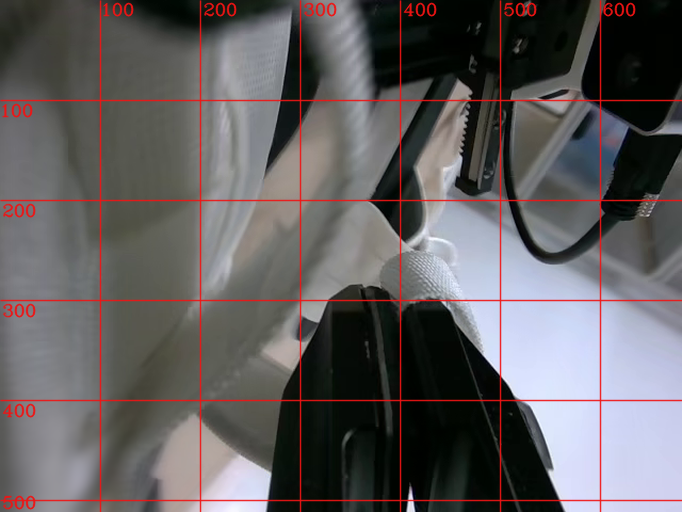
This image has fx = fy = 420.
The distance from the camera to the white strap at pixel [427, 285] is 84 mm.
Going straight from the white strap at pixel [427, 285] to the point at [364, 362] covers 27 mm.
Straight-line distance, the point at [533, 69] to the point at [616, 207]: 53 mm.
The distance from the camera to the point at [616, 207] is 138 mm.
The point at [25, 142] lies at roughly 77 mm from the camera.
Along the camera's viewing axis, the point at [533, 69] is 133 mm out.
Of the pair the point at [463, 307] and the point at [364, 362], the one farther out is the point at [463, 307].
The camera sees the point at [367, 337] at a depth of 68 mm.
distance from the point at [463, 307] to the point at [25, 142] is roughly 91 mm
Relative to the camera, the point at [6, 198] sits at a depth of 77 mm.
